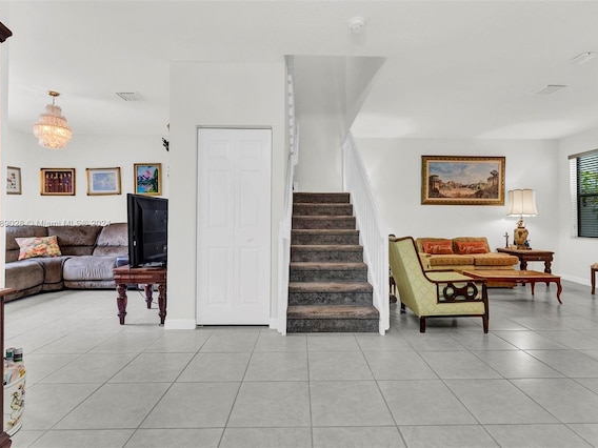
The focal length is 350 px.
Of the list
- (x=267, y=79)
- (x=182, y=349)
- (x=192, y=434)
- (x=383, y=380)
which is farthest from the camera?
(x=267, y=79)

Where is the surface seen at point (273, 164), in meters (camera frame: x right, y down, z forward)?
(-0.27, -0.64, 3.74)

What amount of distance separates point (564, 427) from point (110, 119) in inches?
266

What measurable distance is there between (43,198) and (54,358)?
5.12 m

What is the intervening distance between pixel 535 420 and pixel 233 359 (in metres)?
2.12

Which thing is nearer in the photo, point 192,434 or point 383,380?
point 192,434

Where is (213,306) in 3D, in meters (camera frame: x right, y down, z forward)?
(-0.91, 0.89, 3.74)

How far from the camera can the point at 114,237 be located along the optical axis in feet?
21.1

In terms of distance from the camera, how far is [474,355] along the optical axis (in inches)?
113

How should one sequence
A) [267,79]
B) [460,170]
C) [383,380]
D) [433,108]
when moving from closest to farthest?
1. [383,380]
2. [267,79]
3. [433,108]
4. [460,170]

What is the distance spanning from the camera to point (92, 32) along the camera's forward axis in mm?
3216

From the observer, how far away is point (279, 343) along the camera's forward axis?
10.6ft

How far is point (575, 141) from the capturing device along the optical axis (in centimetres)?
644

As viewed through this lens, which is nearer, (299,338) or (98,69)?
(299,338)

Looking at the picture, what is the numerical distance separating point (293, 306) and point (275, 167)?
4.94 feet

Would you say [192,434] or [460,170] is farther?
[460,170]

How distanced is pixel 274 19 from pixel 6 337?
3987 millimetres

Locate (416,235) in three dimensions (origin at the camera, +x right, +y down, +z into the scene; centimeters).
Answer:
(239, 23, 692)

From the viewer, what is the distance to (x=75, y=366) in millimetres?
2790

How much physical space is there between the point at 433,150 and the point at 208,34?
5162 mm

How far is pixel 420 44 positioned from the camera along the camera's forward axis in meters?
3.30

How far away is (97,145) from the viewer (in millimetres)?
6913

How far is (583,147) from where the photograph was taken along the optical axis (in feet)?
20.5
